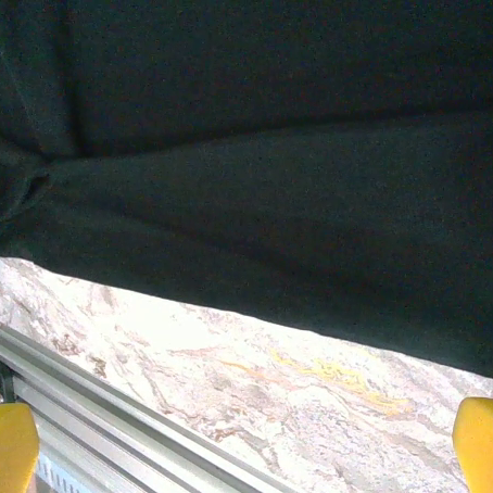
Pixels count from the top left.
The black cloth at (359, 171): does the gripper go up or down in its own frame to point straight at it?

up

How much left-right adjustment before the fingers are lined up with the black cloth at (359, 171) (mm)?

51 millimetres to the right

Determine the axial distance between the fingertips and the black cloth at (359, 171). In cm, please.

approximately 11.5 centimetres

